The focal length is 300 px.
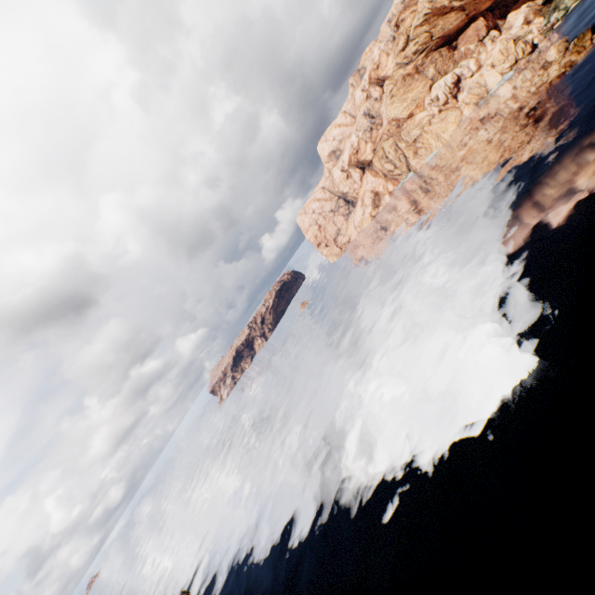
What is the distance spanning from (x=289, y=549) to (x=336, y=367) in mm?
34179

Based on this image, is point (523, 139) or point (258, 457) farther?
point (258, 457)

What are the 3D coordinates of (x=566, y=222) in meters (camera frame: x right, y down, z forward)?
(32.43, -9.02, 35.84)

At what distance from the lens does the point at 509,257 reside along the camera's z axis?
1612 inches

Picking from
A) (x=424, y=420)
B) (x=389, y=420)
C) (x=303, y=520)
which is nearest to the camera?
(x=424, y=420)

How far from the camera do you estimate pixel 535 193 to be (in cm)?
4419

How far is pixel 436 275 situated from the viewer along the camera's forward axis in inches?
2153

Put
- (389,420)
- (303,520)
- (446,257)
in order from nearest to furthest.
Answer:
(389,420) < (303,520) < (446,257)

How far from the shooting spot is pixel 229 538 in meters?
64.3

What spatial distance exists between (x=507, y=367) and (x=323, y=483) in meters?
32.2

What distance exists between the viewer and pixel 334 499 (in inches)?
1671

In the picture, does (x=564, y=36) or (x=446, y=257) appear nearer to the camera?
(x=446, y=257)

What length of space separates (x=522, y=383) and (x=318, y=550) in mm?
33031

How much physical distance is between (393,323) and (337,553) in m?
36.5

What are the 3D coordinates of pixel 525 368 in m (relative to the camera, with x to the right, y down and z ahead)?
(22.60, 7.04, 29.45)

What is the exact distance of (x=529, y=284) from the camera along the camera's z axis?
116ft

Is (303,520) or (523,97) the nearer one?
(303,520)

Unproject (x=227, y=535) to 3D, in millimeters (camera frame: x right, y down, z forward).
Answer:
(-15557, 52853, 65938)

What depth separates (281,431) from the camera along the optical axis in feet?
245

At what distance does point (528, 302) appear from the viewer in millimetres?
33781

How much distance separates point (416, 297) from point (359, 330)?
18.0 m

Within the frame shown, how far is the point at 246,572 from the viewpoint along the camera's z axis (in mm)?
50750

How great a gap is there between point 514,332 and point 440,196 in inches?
2120
